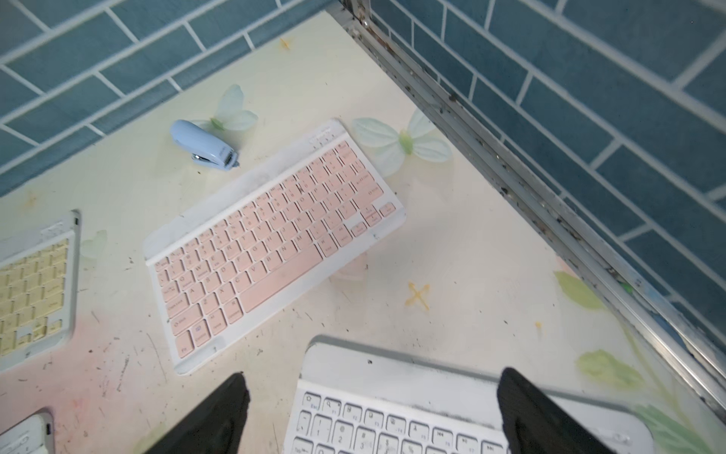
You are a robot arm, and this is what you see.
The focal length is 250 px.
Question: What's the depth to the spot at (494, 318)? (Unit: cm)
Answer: Looks like 21.0 cm.

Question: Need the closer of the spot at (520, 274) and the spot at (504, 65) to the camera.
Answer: Pretty sure it's the spot at (520, 274).

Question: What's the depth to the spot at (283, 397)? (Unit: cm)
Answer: 21.2 cm.

